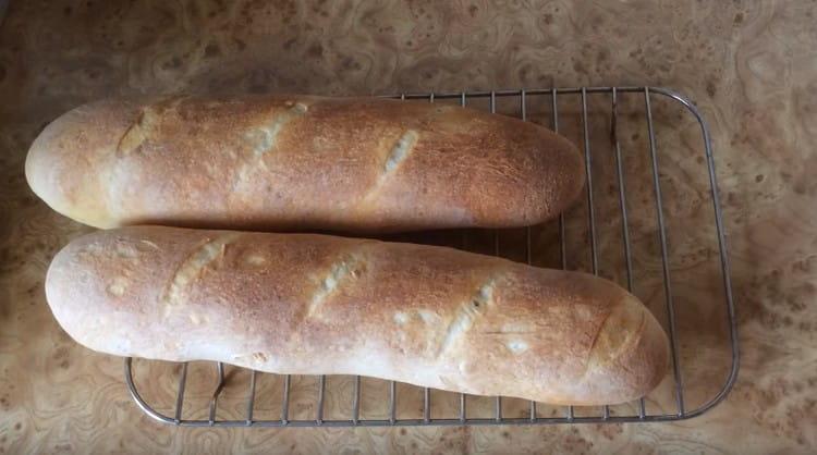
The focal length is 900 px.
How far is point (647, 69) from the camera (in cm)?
68.4
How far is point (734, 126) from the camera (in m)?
0.661
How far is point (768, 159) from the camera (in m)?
0.650
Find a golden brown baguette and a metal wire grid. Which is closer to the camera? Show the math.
Golden brown baguette: pixel (355, 314), depth: about 54.1 cm
Metal wire grid: pixel (595, 270), depth: about 61.5 cm
Compare the depths: 54.1 < 61.5
Closer: golden brown baguette
